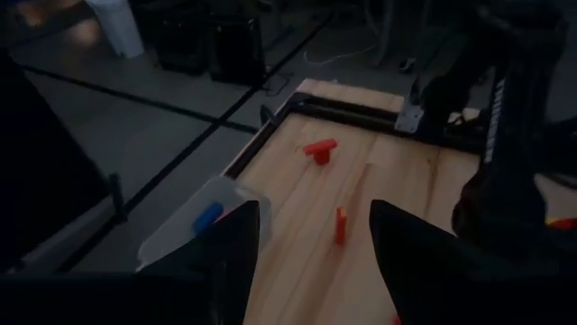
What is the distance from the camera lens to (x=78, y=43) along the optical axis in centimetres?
366.4

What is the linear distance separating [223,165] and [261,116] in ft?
3.92

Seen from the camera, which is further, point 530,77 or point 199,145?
point 199,145

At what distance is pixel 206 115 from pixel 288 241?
2.04 meters

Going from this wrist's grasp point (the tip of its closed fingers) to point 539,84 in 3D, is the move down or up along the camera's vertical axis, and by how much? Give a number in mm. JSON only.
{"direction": "up", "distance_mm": 102}

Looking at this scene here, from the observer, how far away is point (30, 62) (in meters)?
3.35

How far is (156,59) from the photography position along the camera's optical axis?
10.558ft

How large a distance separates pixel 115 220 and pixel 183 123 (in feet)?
3.10

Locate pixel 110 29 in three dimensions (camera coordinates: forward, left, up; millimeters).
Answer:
(3029, 1891, 1427)

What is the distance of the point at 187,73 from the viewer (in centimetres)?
293.0

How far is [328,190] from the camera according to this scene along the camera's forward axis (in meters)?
0.61

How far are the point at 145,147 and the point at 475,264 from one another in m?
2.35

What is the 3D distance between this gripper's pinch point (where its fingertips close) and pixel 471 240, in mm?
258

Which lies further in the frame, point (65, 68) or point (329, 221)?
point (65, 68)

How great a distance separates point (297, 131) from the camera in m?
0.76

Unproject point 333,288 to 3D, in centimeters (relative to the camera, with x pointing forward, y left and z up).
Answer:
(46.7, -6.8, -19.7)

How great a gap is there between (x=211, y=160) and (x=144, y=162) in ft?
1.56

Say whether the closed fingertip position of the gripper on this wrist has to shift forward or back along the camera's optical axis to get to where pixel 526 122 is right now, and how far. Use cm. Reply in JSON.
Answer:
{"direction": "forward", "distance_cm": 18.5}

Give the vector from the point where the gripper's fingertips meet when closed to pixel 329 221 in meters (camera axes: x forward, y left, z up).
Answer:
(0.448, -0.064, -0.088)

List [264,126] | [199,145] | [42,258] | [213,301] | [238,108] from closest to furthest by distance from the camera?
[213,301], [264,126], [42,258], [199,145], [238,108]

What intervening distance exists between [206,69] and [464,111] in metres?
2.64

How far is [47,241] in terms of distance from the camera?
5.052 feet

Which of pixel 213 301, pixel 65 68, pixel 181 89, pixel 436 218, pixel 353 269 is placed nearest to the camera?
pixel 213 301

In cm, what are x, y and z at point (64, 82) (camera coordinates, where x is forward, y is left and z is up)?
(296.5, 232.4, 85.1)

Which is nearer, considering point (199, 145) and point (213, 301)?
point (213, 301)

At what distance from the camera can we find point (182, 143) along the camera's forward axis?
2.13m

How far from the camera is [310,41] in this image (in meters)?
3.25
